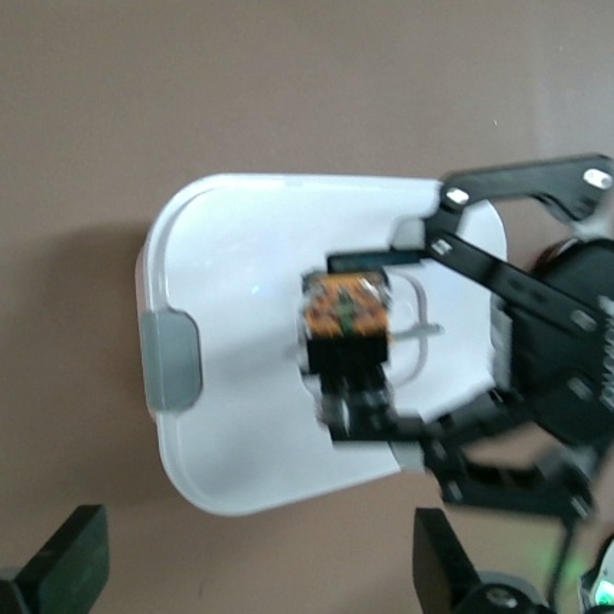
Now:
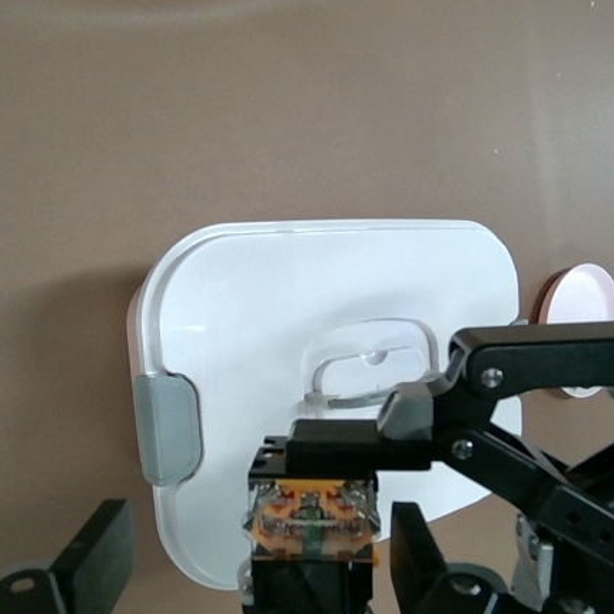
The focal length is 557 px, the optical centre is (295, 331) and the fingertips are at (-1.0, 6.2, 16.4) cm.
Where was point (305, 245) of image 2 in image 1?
[304, 197]
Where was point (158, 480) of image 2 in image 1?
[161, 407]
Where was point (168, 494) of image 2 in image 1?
[170, 422]
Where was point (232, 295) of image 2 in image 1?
[234, 240]
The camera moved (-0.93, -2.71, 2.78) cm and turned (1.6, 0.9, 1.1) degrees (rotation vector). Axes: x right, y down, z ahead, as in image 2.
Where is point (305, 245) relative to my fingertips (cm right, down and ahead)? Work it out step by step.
Match in image 1: (304, 197)
Lens distortion: small
Corrected for the turn = (304, 197) rotated by (-1.6, -0.9, -1.1) degrees = (293, 213)
Shift in y = 213 - 245 = -32 px
Pixels from centre = 213 - 331 = -118 px
Depth = (focal length * move down - pixels from centre * move ahead) / shift = (557 * (-2.71) - (-118) * 2.78) / (-32) = (-1509.47 - (-328.04)) / (-32) = -1181.43 / (-32) = 36.9 cm
Right of the camera = (x - centre x) * depth / focal length = (305 - 295) * 36.9 / 557 = 0.7 cm
Down from the camera = (y - centre y) * depth / focal length = (245 - 331) * 36.9 / 557 = -5.7 cm
Offset = (right, down, depth) - fingertips = (0.7, -5.7, 36.9) - (-1.0, 6.2, 16.4) = (1.7, -11.9, 20.5) cm
Between the fingers? no
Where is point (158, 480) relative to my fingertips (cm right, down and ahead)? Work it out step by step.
Match in image 1: (161, 407)
Lens distortion: small
Corrected for the turn = (161, 407) rotated by (-1.6, -0.9, -1.1) degrees = (153, 426)
Shift in y = 426 - 480 = -54 px
Pixels from centre = 426 - 331 = 95 px
Depth = (focal length * move down - pixels from centre * move ahead) / shift = (557 * (-2.71) - 95 * 2.78) / (-54) = (-1509.47 - 264.1) / (-54) = -1773.57 / (-54) = 32.8 cm
Right of the camera = (x - centre x) * depth / focal length = (158 - 295) * 32.8 / 557 = -8.1 cm
Down from the camera = (y - centre y) * depth / focal length = (480 - 331) * 32.8 / 557 = 8.8 cm
Offset = (right, down, depth) - fingertips = (-8.1, 8.8, 32.8) - (-1.0, 6.2, 16.4) = (-7.1, 2.6, 16.4) cm
Between the fingers? no
